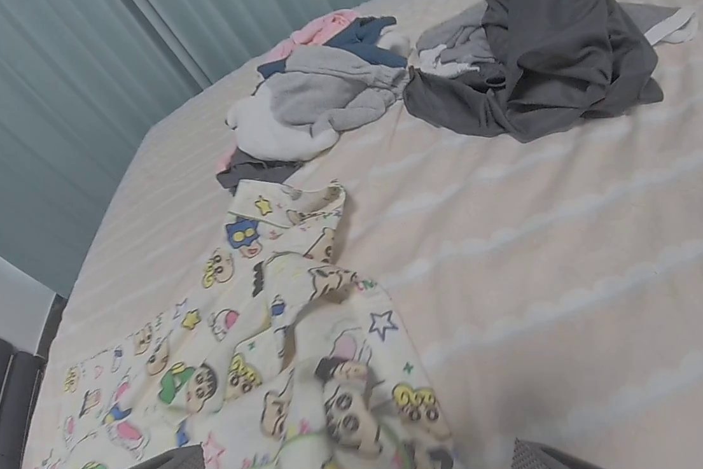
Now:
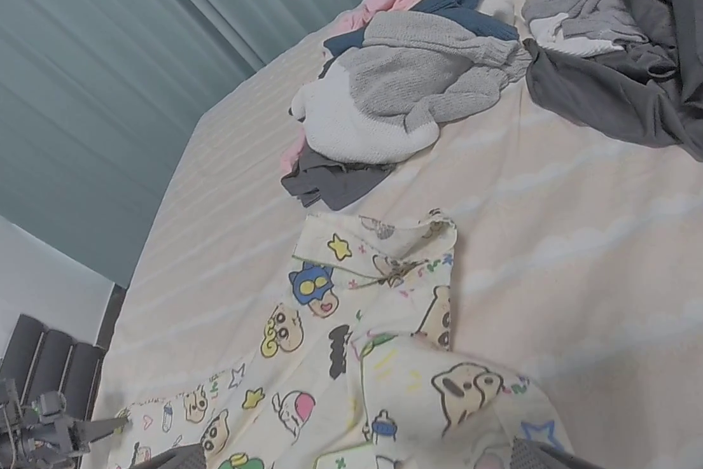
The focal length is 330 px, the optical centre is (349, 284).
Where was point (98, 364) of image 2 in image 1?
[38, 373]
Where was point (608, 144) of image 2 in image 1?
[454, 137]
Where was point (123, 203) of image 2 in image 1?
[67, 211]
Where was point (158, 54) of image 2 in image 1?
[113, 67]
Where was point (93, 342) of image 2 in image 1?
[34, 351]
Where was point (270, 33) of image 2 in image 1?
[218, 54]
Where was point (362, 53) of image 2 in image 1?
[283, 77]
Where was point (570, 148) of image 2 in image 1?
[426, 143]
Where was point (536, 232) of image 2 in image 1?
[392, 198]
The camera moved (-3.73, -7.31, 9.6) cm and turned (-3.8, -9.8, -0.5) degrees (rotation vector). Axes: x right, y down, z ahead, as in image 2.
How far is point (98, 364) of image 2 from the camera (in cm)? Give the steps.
Same point in image 1: (38, 373)
Lens distortion: too large to triangulate
Estimated depth ≈ 157.9 cm
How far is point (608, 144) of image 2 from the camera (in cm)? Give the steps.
Same point in image 1: (454, 137)
Lens distortion: too large to triangulate
Estimated depth ≈ 22.2 cm
